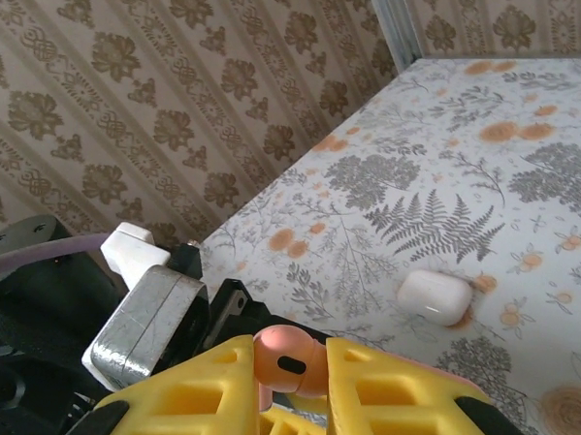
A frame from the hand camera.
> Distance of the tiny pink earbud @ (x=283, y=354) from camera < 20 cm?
yes
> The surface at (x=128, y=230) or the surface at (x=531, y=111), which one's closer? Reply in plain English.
It looks like the surface at (x=128, y=230) is nearer.
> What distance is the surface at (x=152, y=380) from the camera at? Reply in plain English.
It's about 7.1 cm away.
